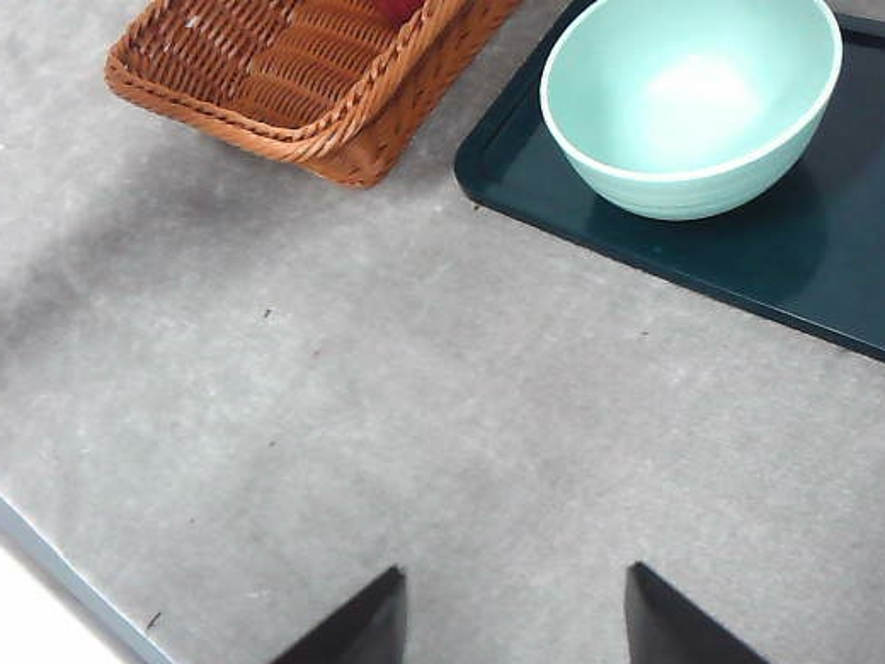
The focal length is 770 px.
Do I correct left or right to get aligned with the teal bowl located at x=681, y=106? right
In gripper-forward terms, how far away is the teal bowl from the tips, in mm? Number only. 294
